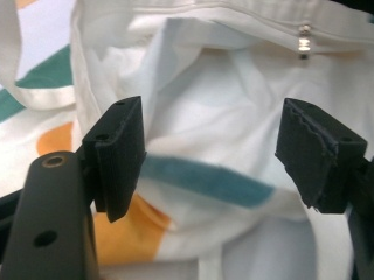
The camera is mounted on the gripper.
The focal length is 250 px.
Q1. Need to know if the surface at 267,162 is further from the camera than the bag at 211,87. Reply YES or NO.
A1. NO.

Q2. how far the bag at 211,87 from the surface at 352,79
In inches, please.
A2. Around 6 inches.

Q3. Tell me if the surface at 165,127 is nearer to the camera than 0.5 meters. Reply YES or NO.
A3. YES.

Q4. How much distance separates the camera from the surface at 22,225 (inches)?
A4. Around 2 inches.

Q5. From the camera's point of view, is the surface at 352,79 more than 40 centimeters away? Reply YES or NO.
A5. NO.

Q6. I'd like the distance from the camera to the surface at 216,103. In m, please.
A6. Around 0.26 meters.

